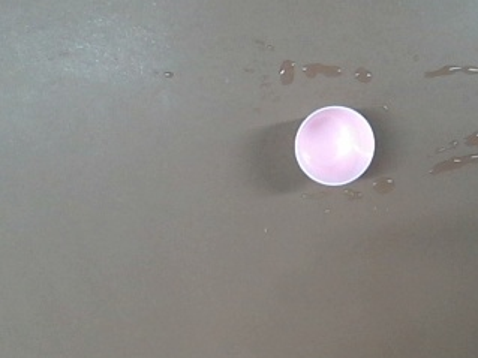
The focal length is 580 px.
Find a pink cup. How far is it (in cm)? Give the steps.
Pixel: (333, 138)
Opposite edges: (295, 146), (373, 146)
Size in the image = 373 − 295 = 78 px
Physical size ≈ 8.1 cm
Depth = focal length × physical size ÷ size in the image = 580 × 8.1 ÷ 78 = 60.2 cm
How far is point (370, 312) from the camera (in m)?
0.694
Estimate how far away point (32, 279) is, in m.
0.674
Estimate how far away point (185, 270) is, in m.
0.676
